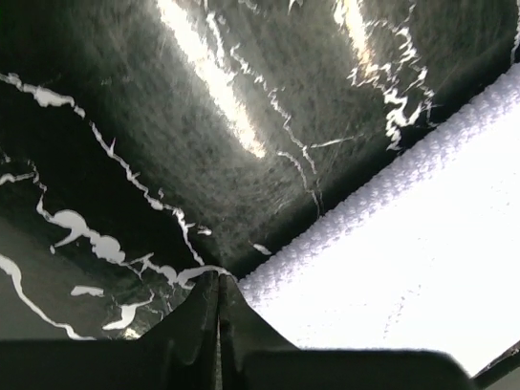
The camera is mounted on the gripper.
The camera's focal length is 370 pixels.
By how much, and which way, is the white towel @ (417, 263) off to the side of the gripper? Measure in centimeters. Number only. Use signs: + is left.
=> -9.7
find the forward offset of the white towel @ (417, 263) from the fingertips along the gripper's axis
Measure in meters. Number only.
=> 0.026
